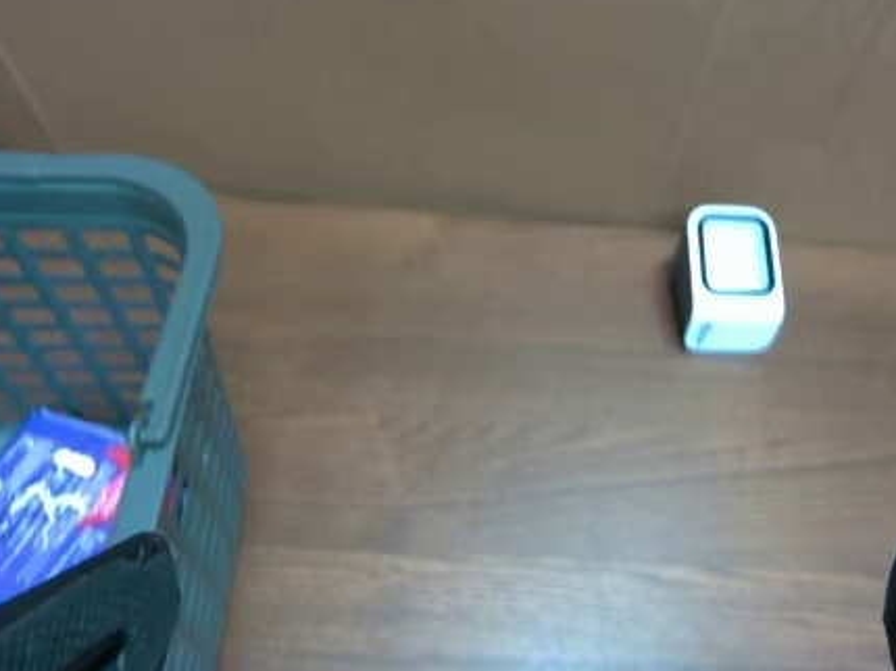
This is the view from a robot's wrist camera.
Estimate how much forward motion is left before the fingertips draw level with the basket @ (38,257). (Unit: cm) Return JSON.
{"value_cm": 30.2}
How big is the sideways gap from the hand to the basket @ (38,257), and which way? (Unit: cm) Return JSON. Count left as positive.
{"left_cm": 28.4}
